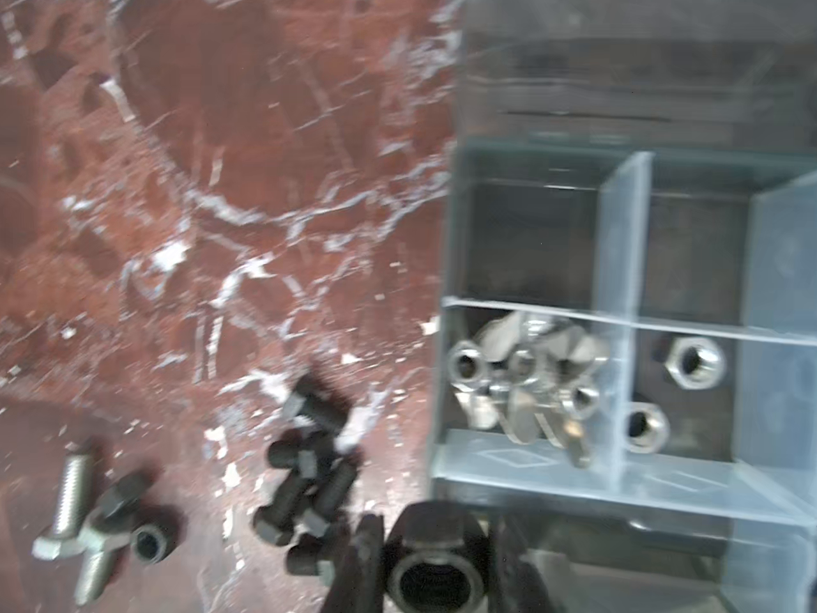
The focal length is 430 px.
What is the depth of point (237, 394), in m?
0.25
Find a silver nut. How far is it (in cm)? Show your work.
Location: (695, 362)
Edges: (665, 363), (725, 363)
Apparent span = 725 - 665 = 60 px
Real span ≈ 2.8 cm
Distance = focal length * real span / apparent span = 430 * 2.8 / 60 = 20.1 cm
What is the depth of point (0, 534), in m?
0.26
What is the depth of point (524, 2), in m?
0.23
